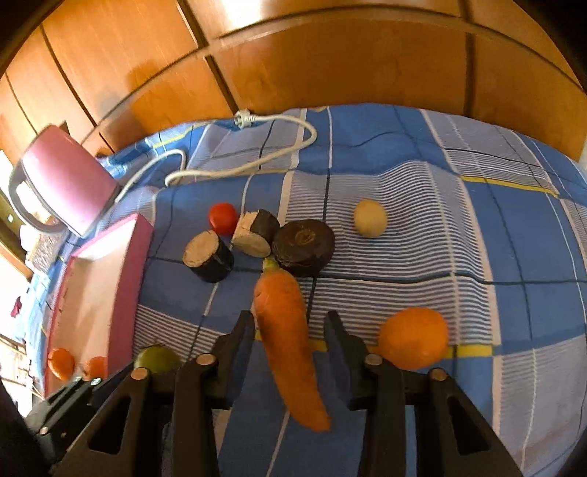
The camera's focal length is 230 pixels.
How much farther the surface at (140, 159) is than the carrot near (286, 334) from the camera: 28.1cm.
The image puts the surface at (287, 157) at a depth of 22.2cm.
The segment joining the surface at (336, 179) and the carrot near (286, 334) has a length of 14.2cm.
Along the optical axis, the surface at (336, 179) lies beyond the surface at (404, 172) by 2.8cm.
